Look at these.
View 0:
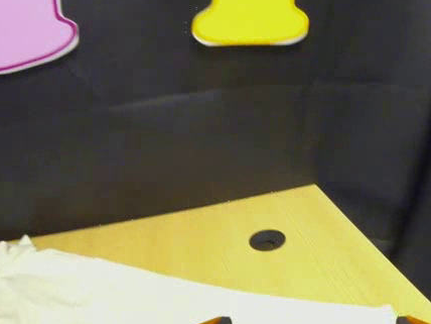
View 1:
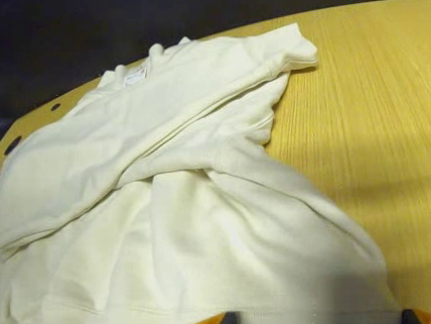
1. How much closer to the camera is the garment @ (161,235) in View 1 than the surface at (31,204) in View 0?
30.8 cm
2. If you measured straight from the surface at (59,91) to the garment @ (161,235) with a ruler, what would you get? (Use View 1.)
58.8 cm
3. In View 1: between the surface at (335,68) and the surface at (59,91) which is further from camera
the surface at (59,91)
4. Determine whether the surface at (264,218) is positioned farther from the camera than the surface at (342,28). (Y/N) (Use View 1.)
N
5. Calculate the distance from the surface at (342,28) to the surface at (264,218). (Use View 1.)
32.6 cm
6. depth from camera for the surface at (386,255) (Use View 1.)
15.4 cm
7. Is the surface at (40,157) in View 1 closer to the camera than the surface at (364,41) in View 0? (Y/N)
Y
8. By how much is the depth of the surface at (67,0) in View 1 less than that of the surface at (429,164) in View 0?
10.3 cm
